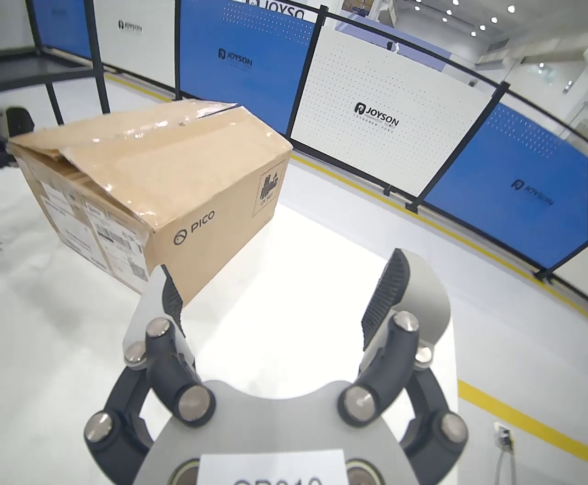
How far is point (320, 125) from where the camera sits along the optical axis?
2.15 m

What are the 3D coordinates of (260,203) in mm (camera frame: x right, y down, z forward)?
(-49, -75, 395)

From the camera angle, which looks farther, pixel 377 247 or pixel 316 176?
pixel 316 176

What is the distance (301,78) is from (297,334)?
2334 millimetres

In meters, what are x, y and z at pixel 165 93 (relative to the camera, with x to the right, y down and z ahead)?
(-1.482, -1.881, 2.579)

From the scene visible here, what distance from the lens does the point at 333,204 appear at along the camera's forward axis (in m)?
1.86

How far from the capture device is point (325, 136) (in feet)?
7.19

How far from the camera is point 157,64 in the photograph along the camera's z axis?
7.940ft

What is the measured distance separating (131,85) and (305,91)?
84.77 inches

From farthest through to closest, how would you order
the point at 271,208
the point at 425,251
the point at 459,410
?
the point at 425,251, the point at 459,410, the point at 271,208

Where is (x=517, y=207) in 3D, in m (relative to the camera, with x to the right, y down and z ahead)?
(2.046, -0.368, 1.839)

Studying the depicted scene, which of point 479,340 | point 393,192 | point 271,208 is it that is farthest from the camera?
point 393,192

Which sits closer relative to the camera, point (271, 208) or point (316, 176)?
point (271, 208)

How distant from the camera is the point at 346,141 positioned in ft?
7.02

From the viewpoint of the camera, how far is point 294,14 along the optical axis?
5.493 feet

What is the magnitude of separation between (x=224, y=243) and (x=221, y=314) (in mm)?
105

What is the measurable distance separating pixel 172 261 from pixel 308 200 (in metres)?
1.62

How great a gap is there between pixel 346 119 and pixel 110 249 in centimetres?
225.9

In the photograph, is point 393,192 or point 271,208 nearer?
point 271,208

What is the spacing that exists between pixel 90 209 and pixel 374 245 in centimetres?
163.6

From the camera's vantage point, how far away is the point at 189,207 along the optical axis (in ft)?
0.73

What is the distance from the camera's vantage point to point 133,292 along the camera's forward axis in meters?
0.32

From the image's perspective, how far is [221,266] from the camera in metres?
0.38
